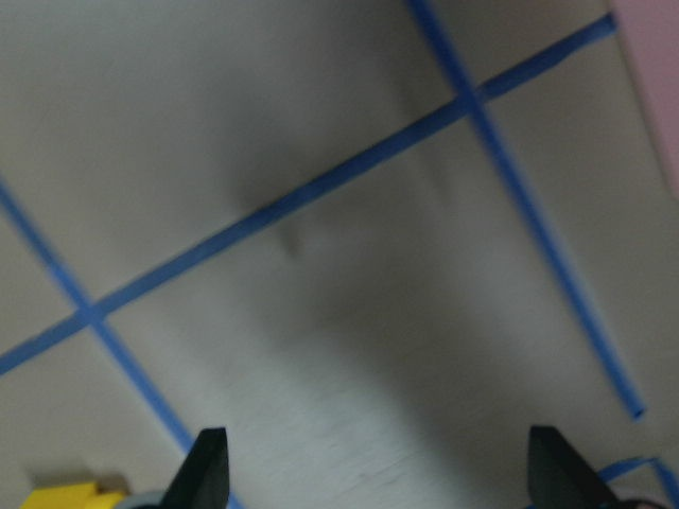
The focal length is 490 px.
- Guess how far the spot at (103, 349) is from the lens.
- 26.8 cm
- What's the 3D distance the spot at (510, 267) to the spot at (481, 242)?
- 2.2 cm
- Which of the two, the spot at (134, 468) or the spot at (341, 109), is further from the camera?
- the spot at (134, 468)
- Report the point-to-point distance between the spot at (493, 279) and the spot at (103, 349).
- 21.5 cm
- I'd like the distance from the camera to the spot at (481, 242).
- 25.8 cm
